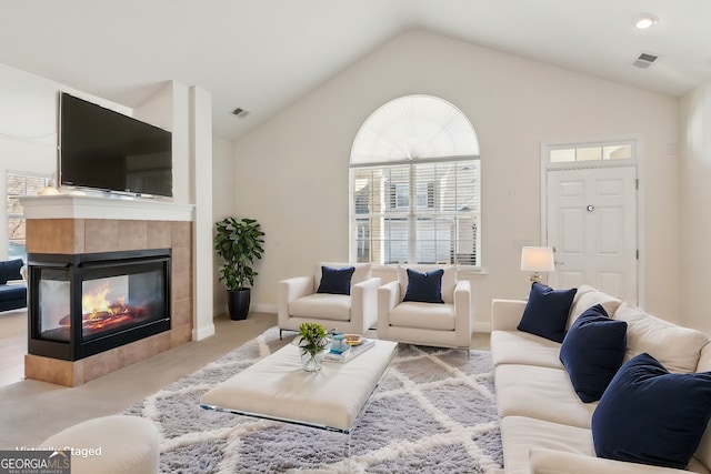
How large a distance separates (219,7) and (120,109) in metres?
1.87

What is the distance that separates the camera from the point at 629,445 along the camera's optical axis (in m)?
1.22

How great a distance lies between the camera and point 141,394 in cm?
278

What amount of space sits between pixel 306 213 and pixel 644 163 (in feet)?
13.6

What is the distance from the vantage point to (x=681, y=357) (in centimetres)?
155

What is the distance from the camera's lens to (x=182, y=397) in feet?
8.80

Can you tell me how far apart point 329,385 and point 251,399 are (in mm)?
410

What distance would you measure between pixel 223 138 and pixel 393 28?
2.86 m

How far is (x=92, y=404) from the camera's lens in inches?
103

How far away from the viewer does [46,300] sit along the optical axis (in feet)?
10.3

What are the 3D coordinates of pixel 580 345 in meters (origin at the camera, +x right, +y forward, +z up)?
(1.21, 1.99, -0.59)

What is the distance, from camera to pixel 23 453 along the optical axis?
5.09 feet

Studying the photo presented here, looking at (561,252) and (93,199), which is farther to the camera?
(561,252)

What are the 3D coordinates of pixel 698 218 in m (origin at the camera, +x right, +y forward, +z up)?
(3.43, 3.70, 0.19)

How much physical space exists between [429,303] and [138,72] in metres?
3.80

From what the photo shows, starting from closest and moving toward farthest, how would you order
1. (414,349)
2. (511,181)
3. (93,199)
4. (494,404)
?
(494,404) → (93,199) → (414,349) → (511,181)

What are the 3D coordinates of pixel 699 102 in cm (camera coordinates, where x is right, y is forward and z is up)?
(338, 364, 132)

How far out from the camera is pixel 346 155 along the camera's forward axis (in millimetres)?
5219

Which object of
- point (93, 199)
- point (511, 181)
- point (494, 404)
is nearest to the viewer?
point (494, 404)

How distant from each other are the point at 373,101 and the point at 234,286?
10.5 feet

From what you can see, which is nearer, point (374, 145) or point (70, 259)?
point (70, 259)

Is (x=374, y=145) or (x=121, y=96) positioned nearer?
(x=121, y=96)

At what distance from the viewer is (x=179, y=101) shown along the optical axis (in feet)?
13.3
